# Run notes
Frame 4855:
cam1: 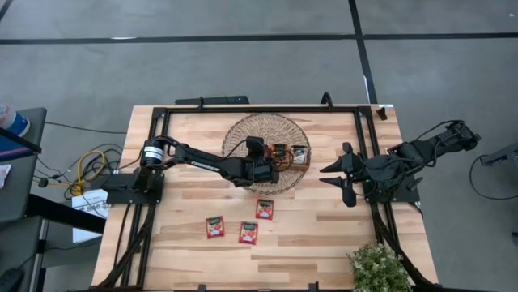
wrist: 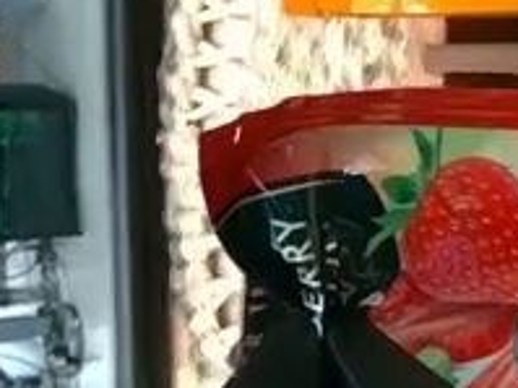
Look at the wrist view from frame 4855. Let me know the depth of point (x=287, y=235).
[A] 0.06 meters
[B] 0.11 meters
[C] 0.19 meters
B
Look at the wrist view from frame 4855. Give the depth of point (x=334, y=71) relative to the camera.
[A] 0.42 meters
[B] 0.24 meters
B
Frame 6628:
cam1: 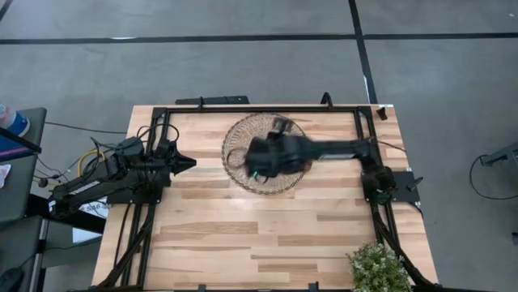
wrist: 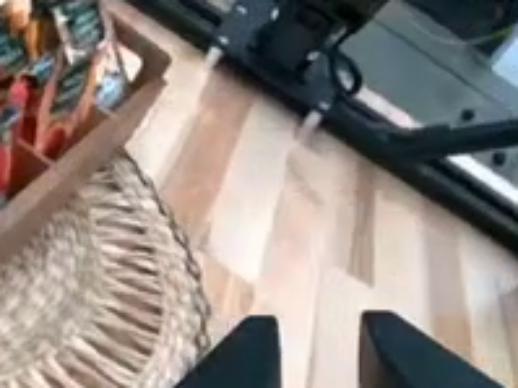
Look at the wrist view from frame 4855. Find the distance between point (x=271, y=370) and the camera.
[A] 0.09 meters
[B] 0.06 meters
A
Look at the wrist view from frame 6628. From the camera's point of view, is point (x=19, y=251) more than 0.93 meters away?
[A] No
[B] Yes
A
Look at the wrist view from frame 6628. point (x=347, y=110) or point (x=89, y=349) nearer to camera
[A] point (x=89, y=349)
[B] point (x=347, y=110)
A
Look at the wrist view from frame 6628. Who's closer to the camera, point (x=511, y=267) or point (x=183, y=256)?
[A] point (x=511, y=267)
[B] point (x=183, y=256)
B
